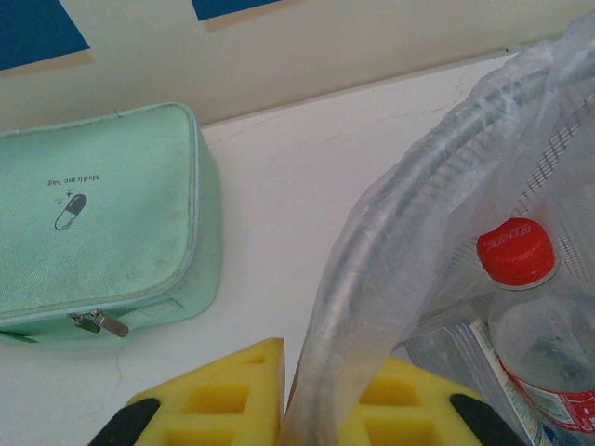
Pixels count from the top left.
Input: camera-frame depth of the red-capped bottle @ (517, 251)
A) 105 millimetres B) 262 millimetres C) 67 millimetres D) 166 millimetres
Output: D
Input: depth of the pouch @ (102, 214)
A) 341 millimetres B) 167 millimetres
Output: A
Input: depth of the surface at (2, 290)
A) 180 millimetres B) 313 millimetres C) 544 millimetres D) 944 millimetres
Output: B
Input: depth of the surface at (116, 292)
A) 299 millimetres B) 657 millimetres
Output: A
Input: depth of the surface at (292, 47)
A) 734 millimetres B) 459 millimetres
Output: B
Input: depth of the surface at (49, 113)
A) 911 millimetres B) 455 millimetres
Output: B
